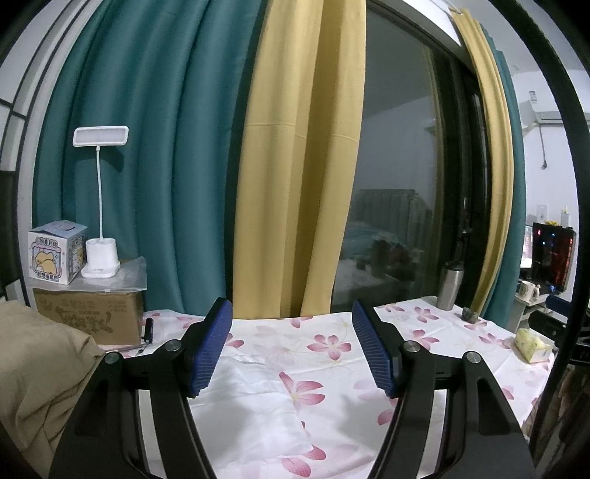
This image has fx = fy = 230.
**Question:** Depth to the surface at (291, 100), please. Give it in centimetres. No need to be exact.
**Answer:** 42 centimetres

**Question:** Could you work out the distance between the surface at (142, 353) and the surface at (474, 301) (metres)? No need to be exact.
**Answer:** 1.33 metres

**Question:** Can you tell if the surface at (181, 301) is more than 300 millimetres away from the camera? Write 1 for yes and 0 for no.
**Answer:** 1

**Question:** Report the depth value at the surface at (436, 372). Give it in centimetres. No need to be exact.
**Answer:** 6 centimetres

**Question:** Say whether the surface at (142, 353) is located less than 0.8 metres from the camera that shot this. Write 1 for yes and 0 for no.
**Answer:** 1

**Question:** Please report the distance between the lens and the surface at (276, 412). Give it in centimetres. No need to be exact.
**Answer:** 23 centimetres

